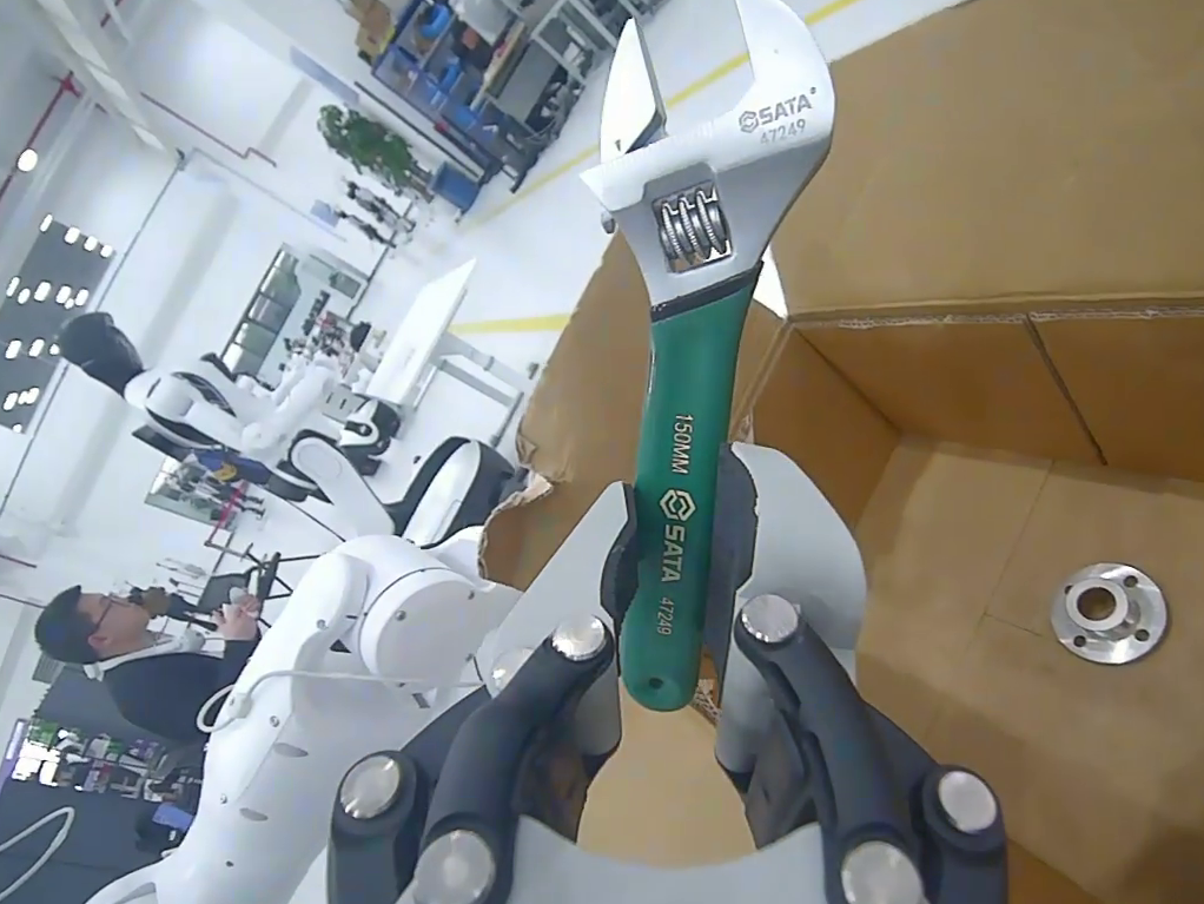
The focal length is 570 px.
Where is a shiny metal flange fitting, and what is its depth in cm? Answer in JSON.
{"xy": [1109, 612], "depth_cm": 30.5}
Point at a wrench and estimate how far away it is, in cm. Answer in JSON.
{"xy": [700, 202], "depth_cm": 11.1}
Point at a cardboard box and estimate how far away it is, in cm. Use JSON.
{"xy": [1119, 257], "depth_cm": 19.3}
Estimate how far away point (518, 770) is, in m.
0.070
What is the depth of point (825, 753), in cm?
7.0
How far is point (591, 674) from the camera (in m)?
0.084
